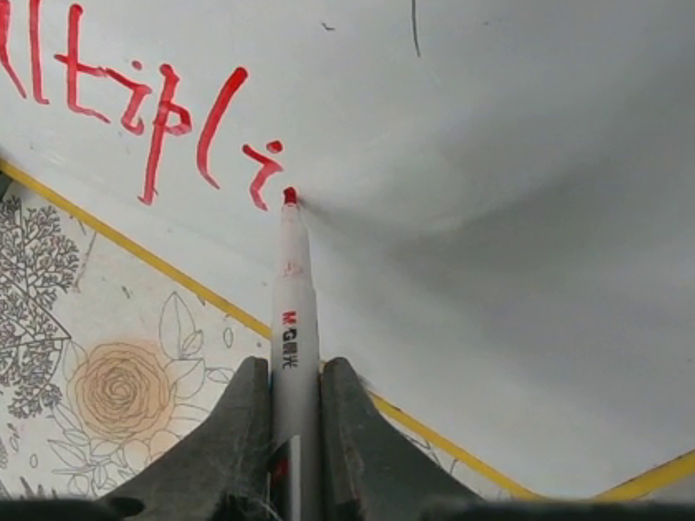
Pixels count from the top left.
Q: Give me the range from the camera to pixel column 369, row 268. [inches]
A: 7.7 inches
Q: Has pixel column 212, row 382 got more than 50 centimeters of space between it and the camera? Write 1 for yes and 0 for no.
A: 0
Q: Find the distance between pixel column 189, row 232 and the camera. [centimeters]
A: 22.1 centimeters
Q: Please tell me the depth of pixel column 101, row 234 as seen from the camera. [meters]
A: 0.267 meters
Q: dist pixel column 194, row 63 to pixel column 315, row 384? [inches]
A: 3.5 inches
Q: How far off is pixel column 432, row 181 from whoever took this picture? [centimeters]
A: 16.4 centimeters
